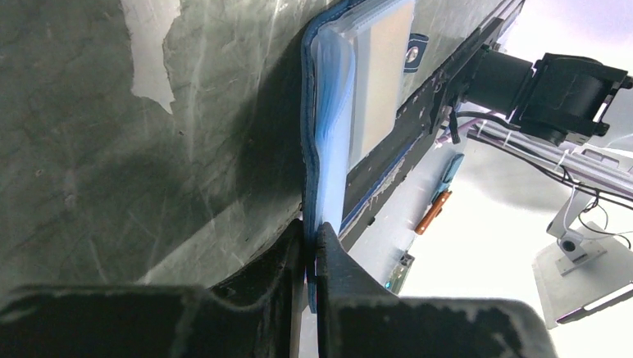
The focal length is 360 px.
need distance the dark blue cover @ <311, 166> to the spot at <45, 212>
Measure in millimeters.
81
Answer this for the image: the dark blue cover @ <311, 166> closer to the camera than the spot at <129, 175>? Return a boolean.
False
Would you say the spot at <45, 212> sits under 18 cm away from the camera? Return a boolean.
True
